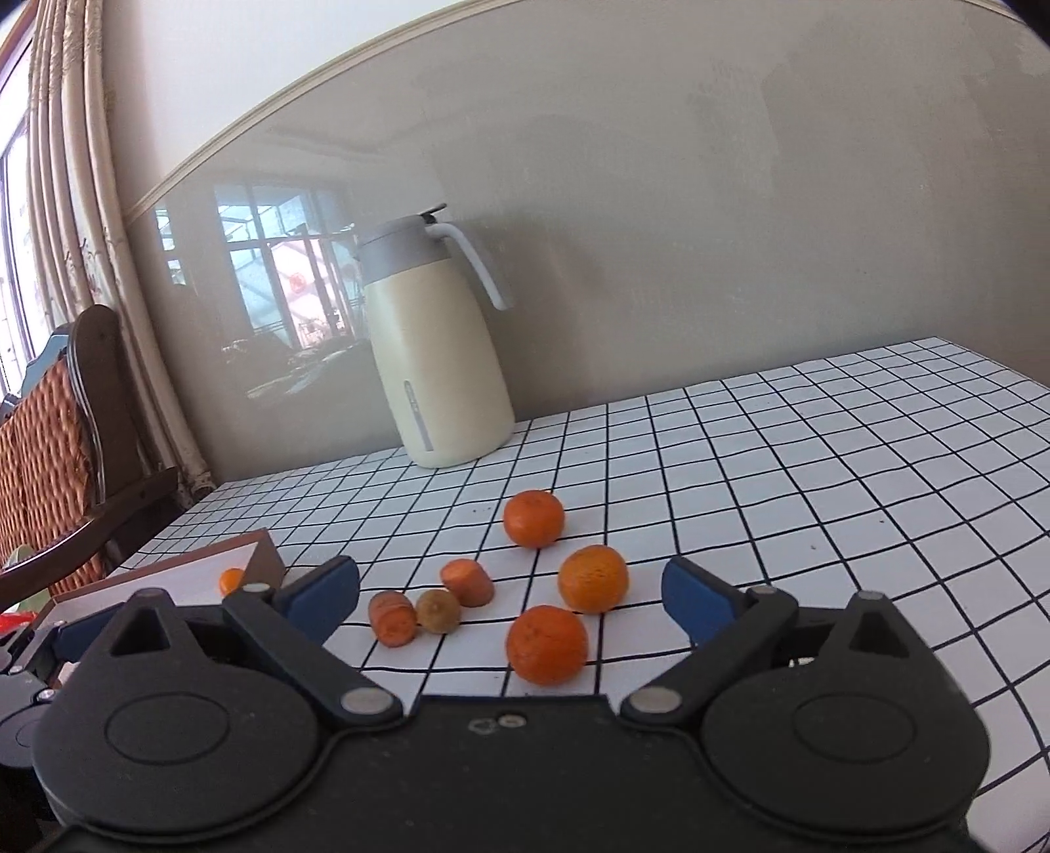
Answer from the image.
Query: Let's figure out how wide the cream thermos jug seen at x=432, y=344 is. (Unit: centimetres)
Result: Maybe 12.5 cm.
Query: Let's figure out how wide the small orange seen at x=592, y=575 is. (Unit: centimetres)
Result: Maybe 3.8 cm.
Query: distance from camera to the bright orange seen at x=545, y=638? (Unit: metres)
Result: Depth: 0.210 m.
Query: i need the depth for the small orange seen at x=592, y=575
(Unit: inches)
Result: 9.7 in, roughly.
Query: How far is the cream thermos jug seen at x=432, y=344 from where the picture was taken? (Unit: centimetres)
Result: 49.0 cm, roughly.
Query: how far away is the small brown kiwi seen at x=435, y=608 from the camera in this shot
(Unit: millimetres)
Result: Roughly 271 mm.
